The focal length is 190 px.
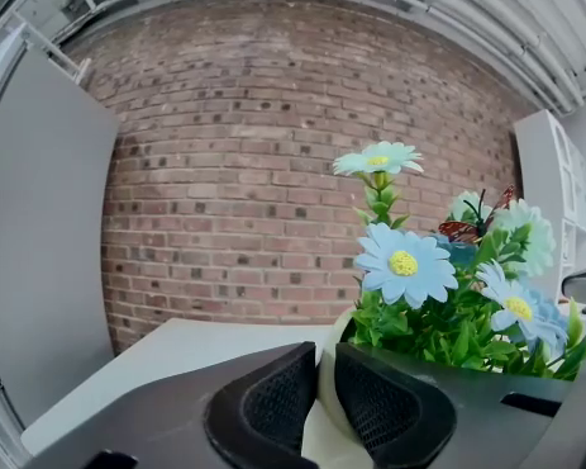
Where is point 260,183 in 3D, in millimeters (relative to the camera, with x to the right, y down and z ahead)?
(-118, -183, 680)

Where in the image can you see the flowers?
(443, 283)

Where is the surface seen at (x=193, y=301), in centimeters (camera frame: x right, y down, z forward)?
(-37.9, 24.1, 66.4)

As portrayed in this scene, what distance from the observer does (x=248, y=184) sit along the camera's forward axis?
67.9cm

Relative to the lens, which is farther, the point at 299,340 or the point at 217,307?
the point at 217,307

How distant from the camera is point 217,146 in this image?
67.9 cm

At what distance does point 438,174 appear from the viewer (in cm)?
70.0

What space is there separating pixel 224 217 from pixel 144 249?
1.150 ft

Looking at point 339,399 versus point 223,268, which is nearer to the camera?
point 339,399

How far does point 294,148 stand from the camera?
686mm

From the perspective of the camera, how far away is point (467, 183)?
2.310ft

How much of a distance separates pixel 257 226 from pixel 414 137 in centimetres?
76.2

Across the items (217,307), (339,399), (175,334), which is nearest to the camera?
(339,399)

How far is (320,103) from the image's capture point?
0.691 m

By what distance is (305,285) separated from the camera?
67.7 centimetres

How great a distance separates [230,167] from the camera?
0.679 metres

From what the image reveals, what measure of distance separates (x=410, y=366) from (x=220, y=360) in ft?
1.651

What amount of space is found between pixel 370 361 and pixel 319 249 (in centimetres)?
61.7
